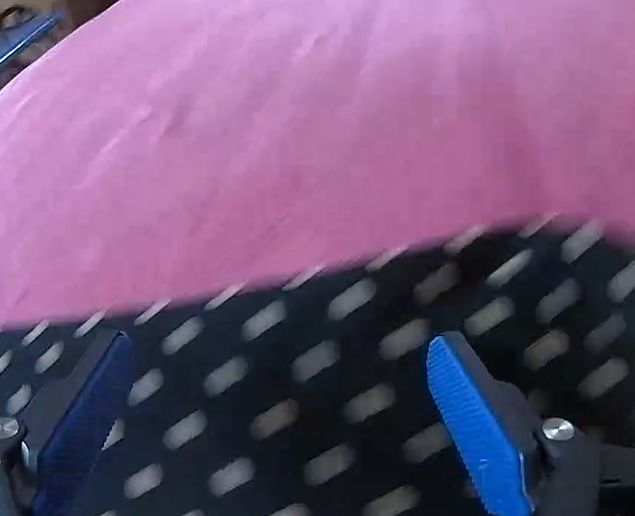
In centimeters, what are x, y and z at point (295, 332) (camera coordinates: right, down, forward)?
(-0.7, 2.6, 15.5)

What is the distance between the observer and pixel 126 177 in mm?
234

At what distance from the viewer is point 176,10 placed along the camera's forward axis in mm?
431

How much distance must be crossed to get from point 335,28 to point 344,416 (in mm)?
291

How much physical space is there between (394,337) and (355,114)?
0.443 ft

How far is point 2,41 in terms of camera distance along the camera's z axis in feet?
2.480

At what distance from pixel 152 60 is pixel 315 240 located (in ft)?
0.855

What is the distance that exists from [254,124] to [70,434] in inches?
8.14

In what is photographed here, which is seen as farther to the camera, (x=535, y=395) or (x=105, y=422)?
(x=535, y=395)

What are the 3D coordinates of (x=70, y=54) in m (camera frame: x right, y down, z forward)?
(-0.269, -0.216, 0.408)

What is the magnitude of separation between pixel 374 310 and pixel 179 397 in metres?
0.073

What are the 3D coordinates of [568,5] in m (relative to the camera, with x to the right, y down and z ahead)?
(0.228, -0.213, 0.313)

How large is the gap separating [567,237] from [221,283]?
136mm

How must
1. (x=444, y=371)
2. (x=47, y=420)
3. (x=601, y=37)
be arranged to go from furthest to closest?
1. (x=601, y=37)
2. (x=444, y=371)
3. (x=47, y=420)

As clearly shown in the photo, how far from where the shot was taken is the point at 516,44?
27.0 cm

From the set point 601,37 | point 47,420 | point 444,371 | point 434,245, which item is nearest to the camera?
point 47,420

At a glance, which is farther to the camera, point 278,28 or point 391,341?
point 278,28

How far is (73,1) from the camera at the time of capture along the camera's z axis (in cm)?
123.7

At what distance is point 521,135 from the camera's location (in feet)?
0.679

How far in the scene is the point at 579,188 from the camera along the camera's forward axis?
0.586 feet

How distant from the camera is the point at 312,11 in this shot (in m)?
0.354

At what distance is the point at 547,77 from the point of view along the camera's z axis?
0.787 feet

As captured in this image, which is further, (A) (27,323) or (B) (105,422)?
(A) (27,323)
